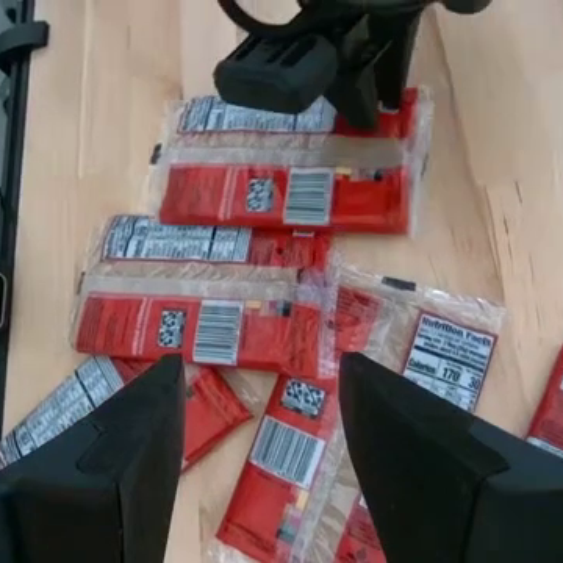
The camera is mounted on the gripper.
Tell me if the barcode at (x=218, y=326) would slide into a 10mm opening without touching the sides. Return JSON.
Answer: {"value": false}
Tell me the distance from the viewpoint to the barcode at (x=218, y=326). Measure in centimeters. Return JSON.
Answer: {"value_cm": 30.4}
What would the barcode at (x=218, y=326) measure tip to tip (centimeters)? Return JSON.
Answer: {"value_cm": 3.7}
